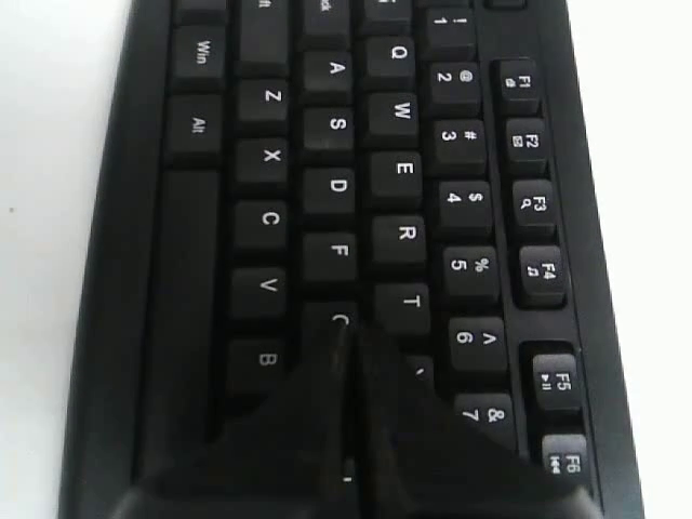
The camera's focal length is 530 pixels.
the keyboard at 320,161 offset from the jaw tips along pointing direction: 2 inches
